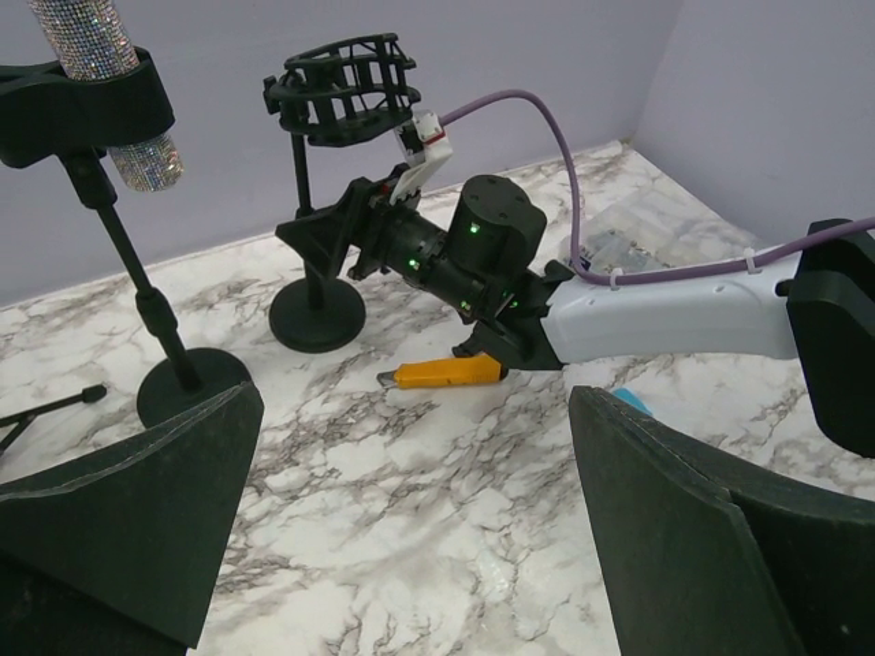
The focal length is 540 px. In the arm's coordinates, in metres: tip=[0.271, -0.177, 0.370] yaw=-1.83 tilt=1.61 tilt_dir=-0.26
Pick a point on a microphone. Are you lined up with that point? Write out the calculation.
Microphone: pixel (86, 34)
Spot straight below the gripper: below the picture
Offset right in the picture ≈ -0.186 m
Offset up in the picture ≈ 0.226 m
Picture right, in the arm's axes = (cos(yaw), sin(yaw)) = (cos(-1.83), sin(-1.83)) = (-0.256, -0.967)
Picture up, in the arm's axes = (-sin(yaw), cos(yaw)) = (0.967, -0.256)
Move = offset right × picture right + offset up × picture up = -0.186 × (-0.256, -0.967) + 0.226 × (0.967, -0.256) = (0.266, 0.122) m
Goal = tip + move = (0.271, -0.177) + (0.266, 0.122) = (0.537, -0.055) m
Length of the move = √(0.266² + 0.122²) = 0.293 m
Lined up (within 0.02 m)? 0.293 ≥ 0.02, so no
